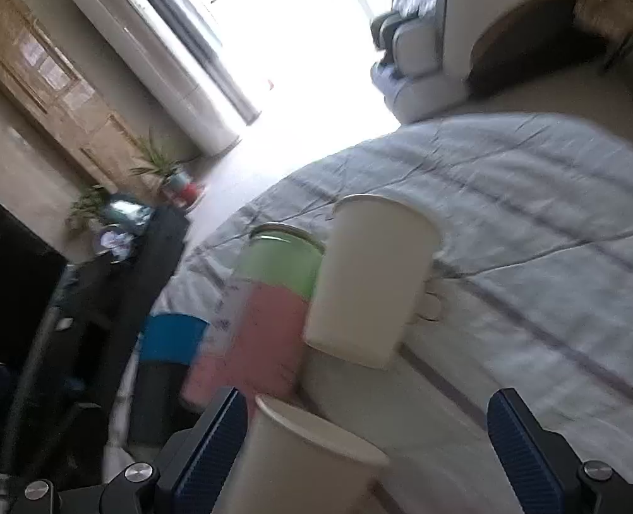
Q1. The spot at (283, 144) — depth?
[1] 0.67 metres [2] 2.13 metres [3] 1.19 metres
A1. [2]

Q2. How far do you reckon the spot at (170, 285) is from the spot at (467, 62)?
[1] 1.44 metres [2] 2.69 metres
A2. [1]

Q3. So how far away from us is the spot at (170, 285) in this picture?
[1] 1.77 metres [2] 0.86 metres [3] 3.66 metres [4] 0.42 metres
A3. [4]

